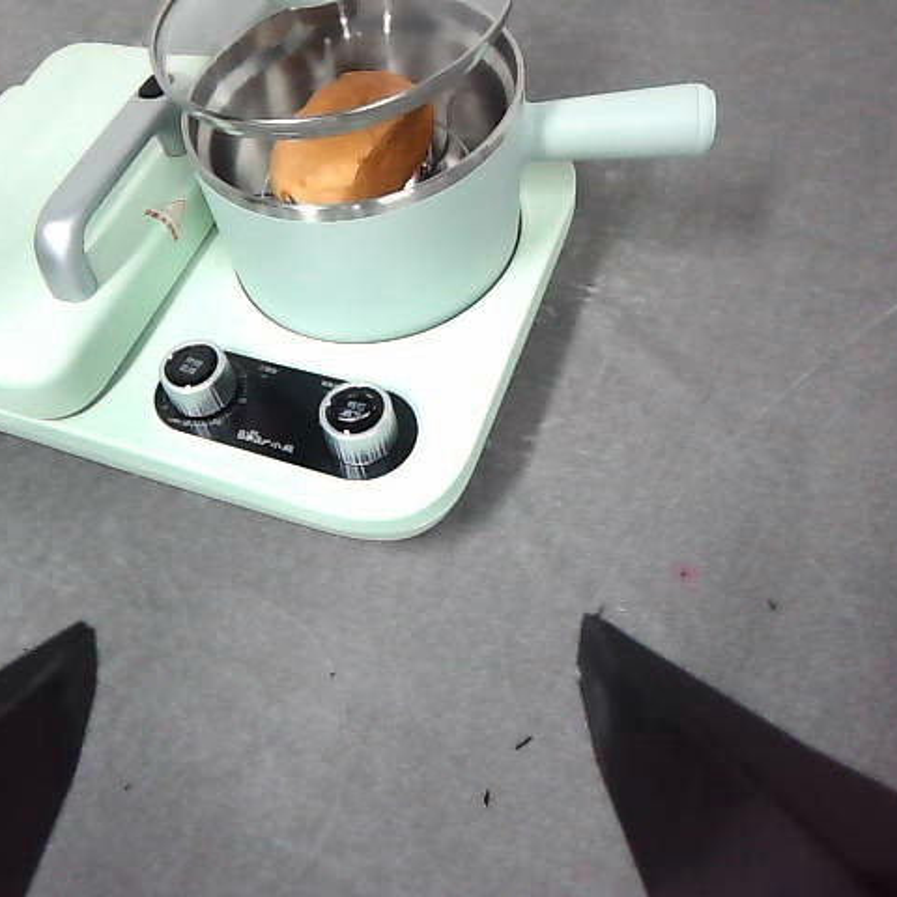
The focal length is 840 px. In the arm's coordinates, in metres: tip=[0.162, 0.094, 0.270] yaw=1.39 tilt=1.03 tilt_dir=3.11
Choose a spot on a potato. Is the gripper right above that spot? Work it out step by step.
Potato: pixel (352, 137)
Going straight down, the gripper lands: below the picture
Gap right in the picture: about -0.018 m
Gap up in the picture: about 0.281 m
Picture right, in the arm's axes = (cos(yaw), sin(yaw)) = (cos(1.39), sin(1.39)) = (0.180, 0.984)
Picture up, in the arm's axes = (-sin(yaw), cos(yaw)) = (-0.984, 0.180)
Move = gap right * picture right + gap up * picture up = -0.018 * (0.180, 0.984) + 0.281 * (-0.984, 0.180) = (-0.280, 0.033) m
Target = tip + move = (0.162, 0.094) + (-0.280, 0.033) = (-0.118, 0.127) m
Distance to move = sqrt((-0.280)^2 + 0.033^2) = 0.282 m
Lined up (within 0.02 m)? 0.282 >= 0.02, so no
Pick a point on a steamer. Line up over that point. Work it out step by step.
Steamer: pixel (378, 253)
Going straight down, the gripper lands: below the picture
Gap right in the picture: about -0.012 m
Gap up in the picture: about 0.233 m
Picture right, in the arm's axes = (cos(yaw), sin(yaw)) = (cos(1.39), sin(1.39)) = (0.180, 0.984)
Picture up, in the arm's axes = (-sin(yaw), cos(yaw)) = (-0.984, 0.180)
Move = gap right * picture right + gap up * picture up = -0.012 * (0.180, 0.984) + 0.233 * (-0.984, 0.180) = (-0.231, 0.030) m
Target = tip + move = (0.162, 0.094) + (-0.231, 0.030) = (-0.069, 0.124) m
Distance to move = sqrt((-0.231)^2 + 0.030^2) = 0.233 m
Lined up to begin with (within 0.02 m)? 0.233 >= 0.02, so no
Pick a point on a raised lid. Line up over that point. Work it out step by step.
Raised lid: pixel (341, 58)
Going straight down, the gripper lands: below the picture
Gap right in the picture: about -0.023 m
Gap up in the picture: about 0.350 m
Picture right, in the arm's axes = (cos(yaw), sin(yaw)) = (cos(1.39), sin(1.39)) = (0.180, 0.984)
Picture up, in the arm's axes = (-sin(yaw), cos(yaw)) = (-0.984, 0.180)
Move = gap right * picture right + gap up * picture up = -0.023 * (0.180, 0.984) + 0.350 * (-0.984, 0.180) = (-0.349, 0.040) m
Target = tip + move = (0.162, 0.094) + (-0.349, 0.040) = (-0.187, 0.134) m
Distance to move = sqrt((-0.349)^2 + 0.040^2) = 0.351 m
Lined up to begin with (within 0.02 m)? 0.351 >= 0.02, so no
